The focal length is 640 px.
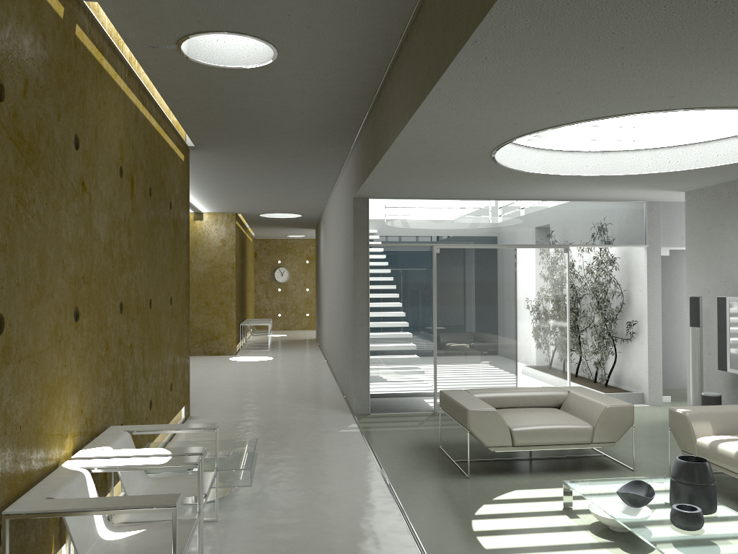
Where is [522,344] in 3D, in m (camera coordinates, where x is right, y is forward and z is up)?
(1.96, 8.19, -0.86)

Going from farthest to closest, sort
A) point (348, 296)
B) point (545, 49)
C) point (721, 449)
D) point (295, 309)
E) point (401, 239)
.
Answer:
1. point (295, 309)
2. point (348, 296)
3. point (401, 239)
4. point (721, 449)
5. point (545, 49)

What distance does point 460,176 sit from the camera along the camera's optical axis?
6.45 m

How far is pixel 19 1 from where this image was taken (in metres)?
2.95

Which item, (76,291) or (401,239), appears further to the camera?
(401,239)

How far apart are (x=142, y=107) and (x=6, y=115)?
107 inches

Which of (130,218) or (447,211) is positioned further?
(447,211)

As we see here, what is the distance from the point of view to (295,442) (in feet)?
21.5

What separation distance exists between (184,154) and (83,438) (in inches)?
176

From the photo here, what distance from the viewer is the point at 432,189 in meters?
7.32

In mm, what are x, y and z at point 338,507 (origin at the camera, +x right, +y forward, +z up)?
(-222, 4630, -1668)

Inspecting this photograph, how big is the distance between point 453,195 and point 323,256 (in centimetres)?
744

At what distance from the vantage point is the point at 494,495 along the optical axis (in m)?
4.87

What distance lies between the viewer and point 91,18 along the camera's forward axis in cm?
401

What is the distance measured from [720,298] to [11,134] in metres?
6.56

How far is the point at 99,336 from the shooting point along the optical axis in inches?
164

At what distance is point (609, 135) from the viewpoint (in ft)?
19.3

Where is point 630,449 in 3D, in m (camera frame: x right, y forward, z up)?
(2.54, 6.20, -1.67)

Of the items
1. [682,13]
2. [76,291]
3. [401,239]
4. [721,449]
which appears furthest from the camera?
[401,239]

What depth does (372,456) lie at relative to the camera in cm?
598

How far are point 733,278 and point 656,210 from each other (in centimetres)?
190

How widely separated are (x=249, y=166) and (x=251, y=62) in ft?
13.9

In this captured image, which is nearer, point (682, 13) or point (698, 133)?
point (682, 13)
